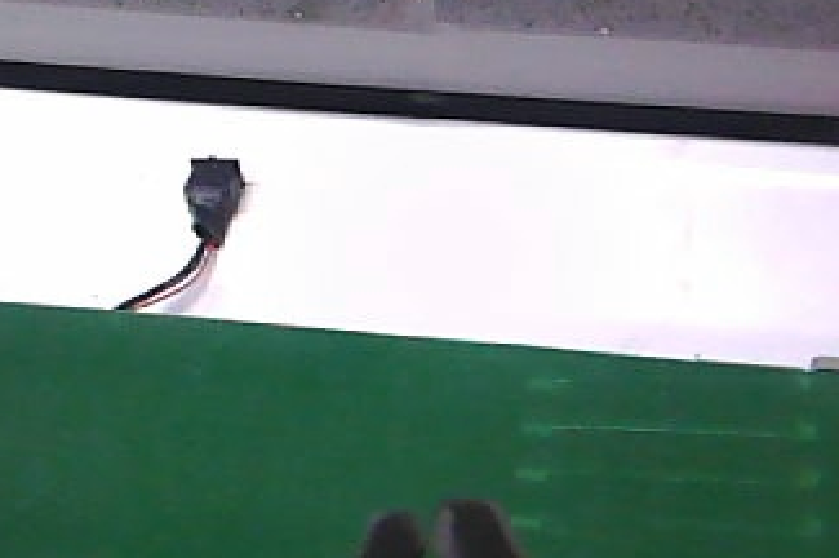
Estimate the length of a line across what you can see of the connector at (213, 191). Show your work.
Real size ≈ 3.4 cm
Endpoints: (200, 236), (223, 159)
Size in the image = sqrt((223 - 200)^2 + (236 - 159)^2) = 80 px
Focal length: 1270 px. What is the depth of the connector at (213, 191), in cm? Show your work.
Depth = focal length * real size / size in the image = 1270 * 3.4 / 80 = 54.0 cm
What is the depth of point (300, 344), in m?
0.38
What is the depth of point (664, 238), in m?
0.49
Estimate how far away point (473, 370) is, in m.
0.37
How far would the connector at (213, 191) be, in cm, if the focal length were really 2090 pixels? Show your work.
Depth = focal length * real size / size in the image = 2090 * 3.4 / 80 = 88.8 cm
